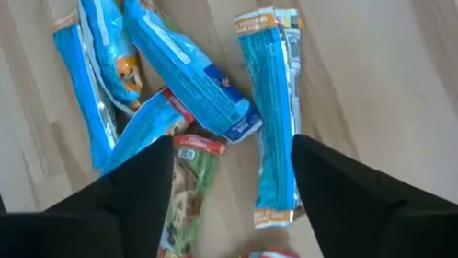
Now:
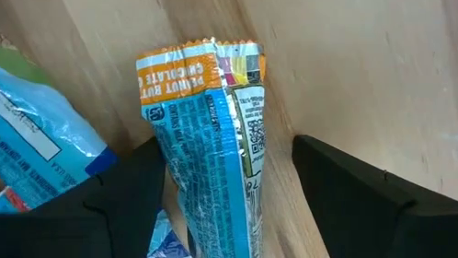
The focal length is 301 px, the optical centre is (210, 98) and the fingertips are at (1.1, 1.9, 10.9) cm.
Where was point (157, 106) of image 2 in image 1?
[244, 35]
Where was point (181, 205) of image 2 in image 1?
[252, 90]
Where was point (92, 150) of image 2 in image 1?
[206, 61]
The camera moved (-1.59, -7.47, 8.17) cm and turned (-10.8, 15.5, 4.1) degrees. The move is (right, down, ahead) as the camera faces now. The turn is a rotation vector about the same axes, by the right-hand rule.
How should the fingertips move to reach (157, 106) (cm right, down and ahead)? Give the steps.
In image 1: (244, 35)
Lens distortion: small
Corrected for the turn = (244, 35) rotated by (10.8, -15.5, -4.1) degrees = (154, -28)
Parallax in y = -28 - 106 = -134 px
Pixels from centre = -28 - 98 = -126 px
Depth = (focal length * move down - pixels from centre * move ahead) / parallax = (301 * (-7.47) - (-126) * 8.17) / (-134) = (-2248.47 - (-1029.42)) / (-134) = -1219.05 / (-134) = 9.1 cm
Right of the camera = (x - centre x) * depth / focal length = (157 - 210) * 9.1 / 301 = -1.6 cm
Down from the camera = (y - centre y) * depth / focal length = (106 - 98) * 9.1 / 301 = 0.2 cm
Offset = (right, down, depth) - fingertips = (-1.6, 0.2, 9.1) - (1.1, 1.9, 10.9) = (-2.7, -1.7, -1.8) cm
If I closed now, would that point be between the fingertips? no
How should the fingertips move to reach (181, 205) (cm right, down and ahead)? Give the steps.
In image 1: (252, 90)
Lens distortion: small
Corrected for the turn = (252, 90) rotated by (10.8, -15.5, -4.1) degrees = (167, 32)
Parallax in y = 32 - 205 = -173 px
Pixels from centre = 32 - 98 = -66 px
Depth = (focal length * move down - pixels from centre * move ahead) / parallax = (301 * (-7.47) - (-66) * 8.17) / (-173) = (-2248.47 - (-539.22)) / (-173) = -1709.25 / (-173) = 9.9 cm
Right of the camera = (x - centre x) * depth / focal length = (181 - 210) * 9.9 / 301 = -1.0 cm
Down from the camera = (y - centre y) * depth / focal length = (205 - 98) * 9.9 / 301 = 3.5 cm
Offset = (right, down, depth) - fingertips = (-1.0, 3.5, 9.9) - (1.1, 1.9, 10.9) = (-2.1, 1.6, -1.0) cm
If I closed now, would that point be between the fingertips? maybe
